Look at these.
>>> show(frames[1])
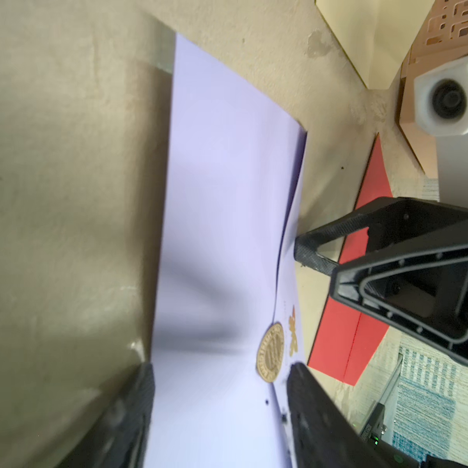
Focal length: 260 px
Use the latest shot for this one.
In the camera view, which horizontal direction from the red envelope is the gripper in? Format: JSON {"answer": "left"}
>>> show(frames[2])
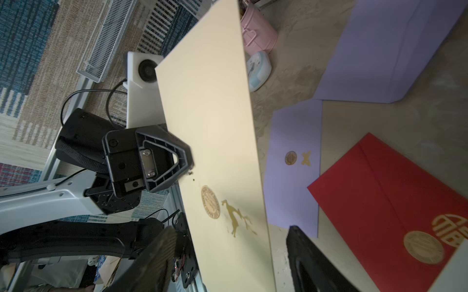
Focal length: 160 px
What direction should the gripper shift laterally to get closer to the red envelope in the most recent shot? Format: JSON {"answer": "right"}
